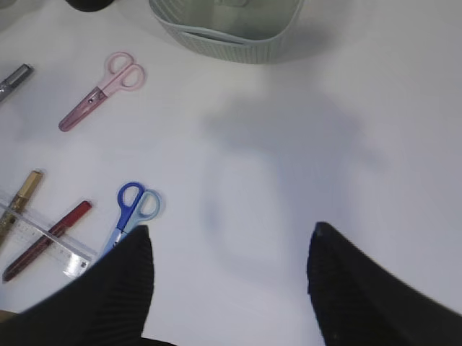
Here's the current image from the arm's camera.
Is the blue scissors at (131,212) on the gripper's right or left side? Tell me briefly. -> Left, no doubt.
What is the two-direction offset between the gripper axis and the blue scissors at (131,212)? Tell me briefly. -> Move 108 mm left and 150 mm down.
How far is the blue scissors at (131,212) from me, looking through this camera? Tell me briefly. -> It's roughly 407 mm from the lens.
